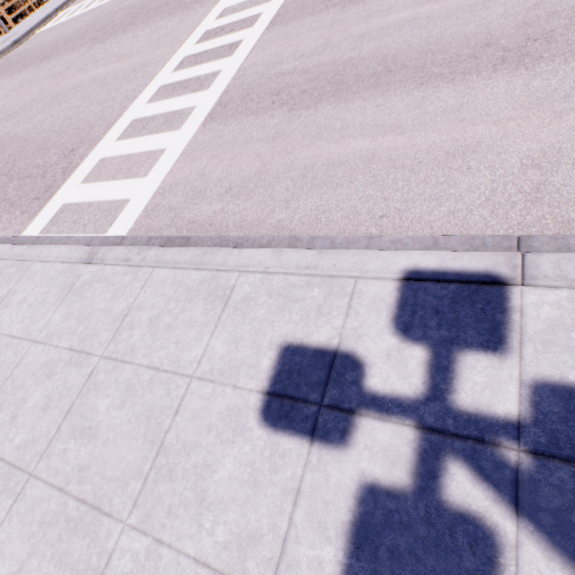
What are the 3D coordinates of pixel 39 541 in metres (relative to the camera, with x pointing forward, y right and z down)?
(2.67, -2.04, 2.09)

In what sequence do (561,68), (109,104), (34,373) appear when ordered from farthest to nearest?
1. (109,104)
2. (561,68)
3. (34,373)

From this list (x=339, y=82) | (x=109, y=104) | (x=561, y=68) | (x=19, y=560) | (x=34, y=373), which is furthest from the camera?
(x=109, y=104)

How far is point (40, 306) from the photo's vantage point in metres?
4.66

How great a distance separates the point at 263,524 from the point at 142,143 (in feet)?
24.4

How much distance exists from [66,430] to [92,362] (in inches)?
29.1

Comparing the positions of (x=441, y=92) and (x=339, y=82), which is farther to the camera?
(x=339, y=82)

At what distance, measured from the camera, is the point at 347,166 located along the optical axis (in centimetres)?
493

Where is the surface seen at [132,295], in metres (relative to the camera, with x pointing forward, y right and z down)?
(4.23, -1.87, 0.10)

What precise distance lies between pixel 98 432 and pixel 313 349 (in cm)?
215

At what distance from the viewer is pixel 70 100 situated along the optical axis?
11.2 metres

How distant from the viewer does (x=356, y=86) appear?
20.0 feet

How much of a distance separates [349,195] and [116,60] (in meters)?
11.8

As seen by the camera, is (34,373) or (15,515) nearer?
(15,515)

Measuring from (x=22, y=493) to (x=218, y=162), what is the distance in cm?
510

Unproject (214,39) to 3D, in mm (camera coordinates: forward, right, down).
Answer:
(9998, -1957, -6483)

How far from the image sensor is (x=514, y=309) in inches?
111

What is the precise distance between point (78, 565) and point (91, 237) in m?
4.64

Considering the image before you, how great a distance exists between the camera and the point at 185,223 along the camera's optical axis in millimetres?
5267

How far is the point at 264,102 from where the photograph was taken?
6.81 m

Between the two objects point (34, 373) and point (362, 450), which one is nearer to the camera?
point (362, 450)

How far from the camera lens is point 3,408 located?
12.1 feet

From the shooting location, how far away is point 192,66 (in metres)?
9.31
